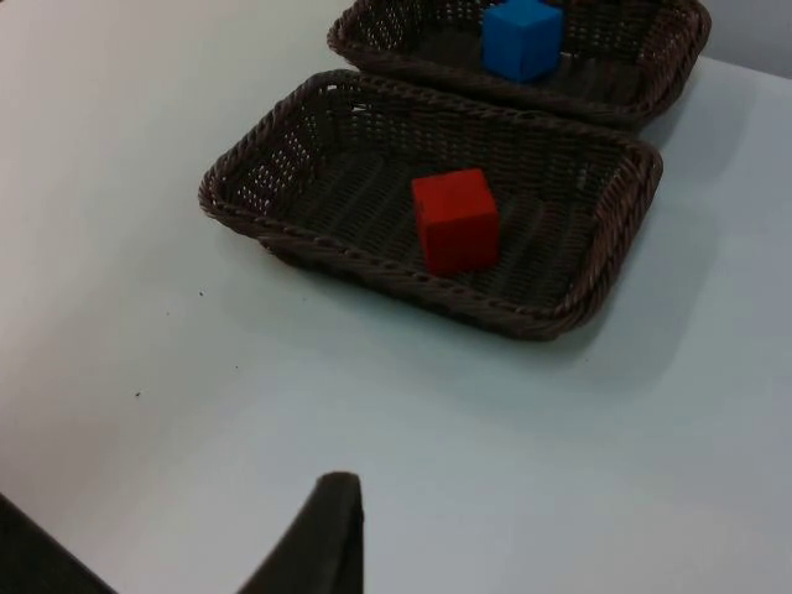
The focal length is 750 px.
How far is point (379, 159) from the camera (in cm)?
62.2
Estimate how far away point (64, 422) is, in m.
0.483
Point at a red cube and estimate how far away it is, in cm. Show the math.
Location: (457, 222)
Edges: (448, 172), (467, 272)
Size in pixels = sqrt((467 - 448)^2 + (272 - 172)^2) = 102 px
True size ≈ 7.0 cm
Depth = focal length * true size / size in pixels = 750 * 7.0 / 102 = 51.5 cm
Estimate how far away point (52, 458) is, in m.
0.465
